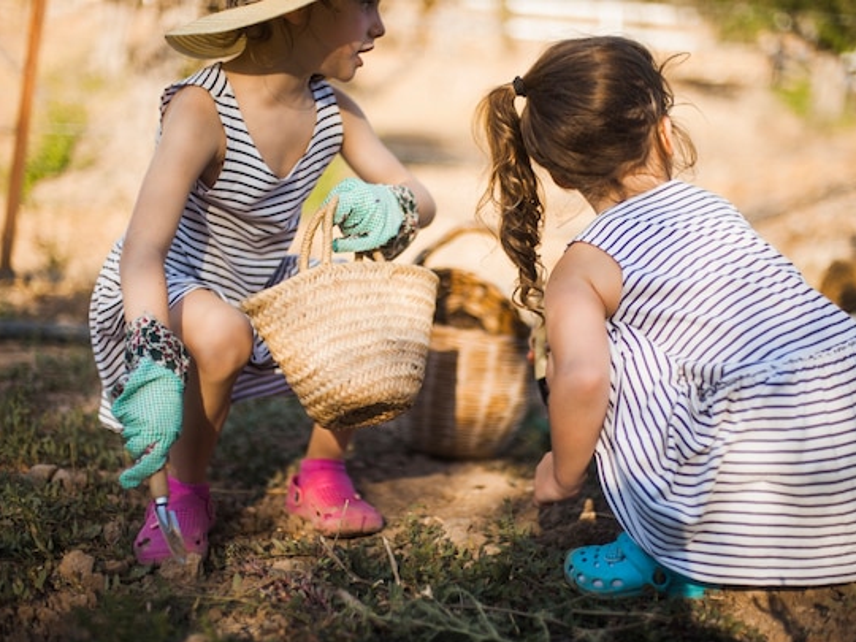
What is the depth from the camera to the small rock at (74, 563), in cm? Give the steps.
Edge pixels: (58, 566), (94, 566)
Actual size parallel to the image plane ≈ 7.2 cm
Size in the image = 94 − 58 = 36 px
Focal length ≈ 1100 px
Distance = focal length × actual size ÷ size in the image = 1100 × 7.2 ÷ 36 = 220.0 cm
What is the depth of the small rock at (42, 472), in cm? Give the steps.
Edge pixels: (25, 473), (54, 475)
Actual size parallel to the image plane ≈ 7.2 cm
Size in the image = √((54 − 25)² + (475 − 473)²) = 29 px
Distance = focal length × actual size ÷ size in the image = 1100 × 7.2 ÷ 29 = 273.1 cm
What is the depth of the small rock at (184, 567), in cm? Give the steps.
Edge pixels: (159, 568), (202, 567)
Actual size parallel to the image plane ≈ 8.8 cm
Size in the image = √((202 − 159)² + (568 − 567)²) = 43 px
Distance = focal length × actual size ÷ size in the image = 1100 × 8.8 ÷ 43 = 225.1 cm
